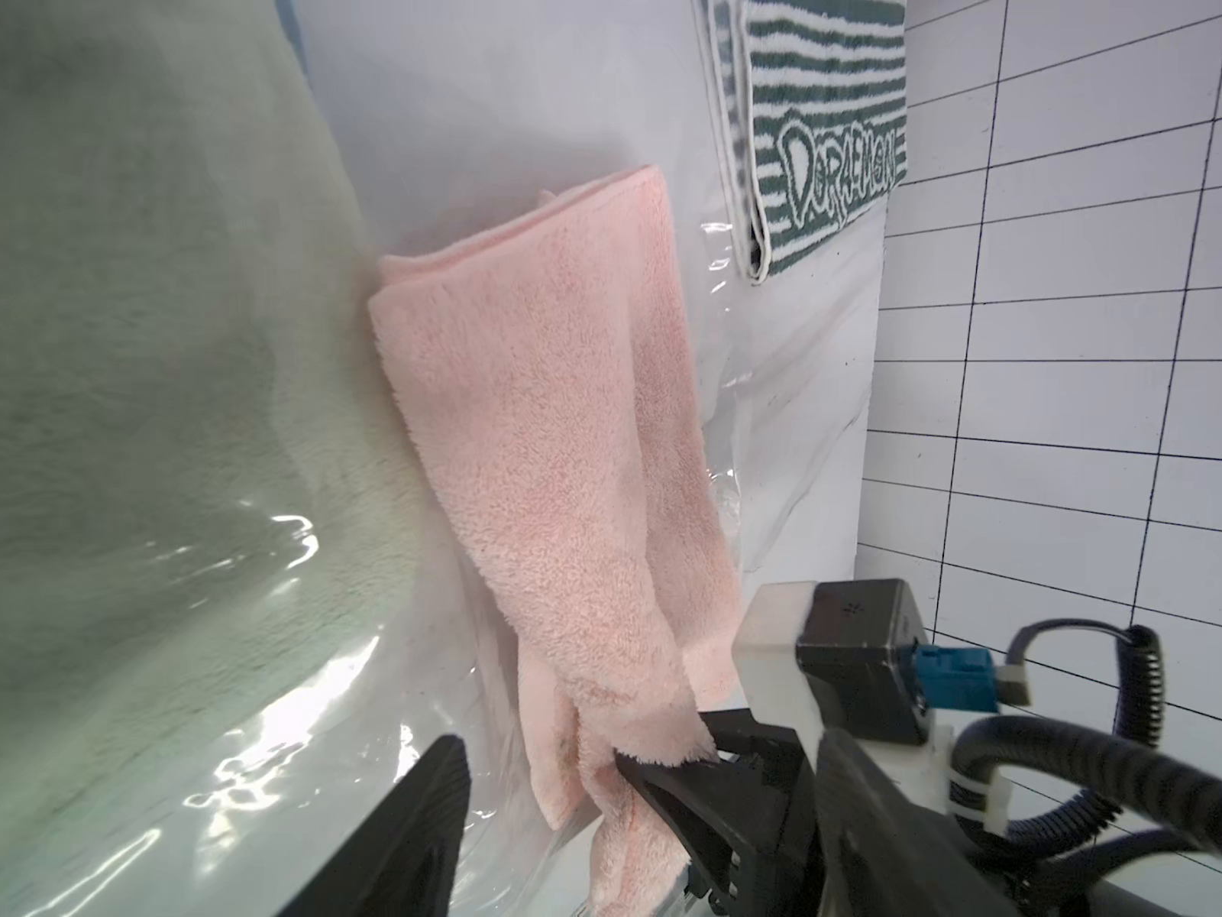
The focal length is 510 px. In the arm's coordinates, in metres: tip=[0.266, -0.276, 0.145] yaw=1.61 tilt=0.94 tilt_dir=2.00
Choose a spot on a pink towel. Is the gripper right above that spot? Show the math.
Pink towel: pixel (531, 326)
Going straight down, the gripper lands at: (324, 581)
Error right in the image ≈ 0.046 m
Error up in the image ≈ 0.078 m
Image right, in the arm's axes = (cos(yaw), sin(yaw)) = (cos(1.61), sin(1.61)) = (-0.039, 0.999)
Image up, in the arm's axes = (-sin(yaw), cos(yaw)) = (-0.999, -0.039)
Move = error right × image right + error up × image up = 0.046 × (-0.039, 0.999) + 0.078 × (-0.999, -0.039) = (-0.080, 0.043) m
Goal = tip + move = (0.266, -0.276) + (-0.080, 0.043) = (0.186, -0.233) m
Length of the move = √((-0.080)² + 0.043²) = 0.091 m
Lined up (within 0.02 m)? 0.091 ≥ 0.02, so no
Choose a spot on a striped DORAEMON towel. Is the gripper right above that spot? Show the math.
Striped DORAEMON towel: pixel (806, 62)
Going straight down, the gripper lands at: (324, 581)
Error right in the image ≈ 0.322 m
Error up in the image ≈ 0.262 m
Image right, in the arm's axes = (cos(yaw), sin(yaw)) = (cos(1.61), sin(1.61)) = (-0.039, 0.999)
Image up, in the arm's axes = (-sin(yaw), cos(yaw)) = (-0.999, -0.039)
Move = error right × image right + error up × image up = 0.322 × (-0.039, 0.999) + 0.262 × (-0.999, -0.039) = (-0.274, 0.311) m
Goal = tip + move = (0.266, -0.276) + (-0.274, 0.311) = (-0.008, 0.035) m
Length of the move = √((-0.274)² + 0.311²) = 0.414 m
Lined up (within 0.02 m)? 0.414 ≥ 0.02, so no
